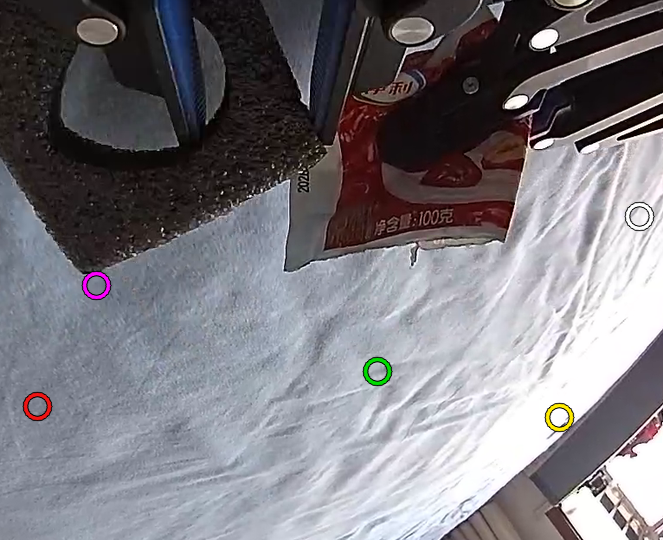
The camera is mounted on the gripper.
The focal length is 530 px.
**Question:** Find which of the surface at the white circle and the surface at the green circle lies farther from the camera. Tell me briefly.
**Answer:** The surface at the white circle, I'd say.

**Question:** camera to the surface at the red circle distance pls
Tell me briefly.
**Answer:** 209 mm, roughly.

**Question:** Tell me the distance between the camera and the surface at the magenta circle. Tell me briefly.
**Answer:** 185 mm or so.

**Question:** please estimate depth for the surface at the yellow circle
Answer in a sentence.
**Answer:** I'd estimate 1179 mm.

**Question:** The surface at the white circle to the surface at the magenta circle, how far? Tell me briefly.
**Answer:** Straight line: 536 mm.

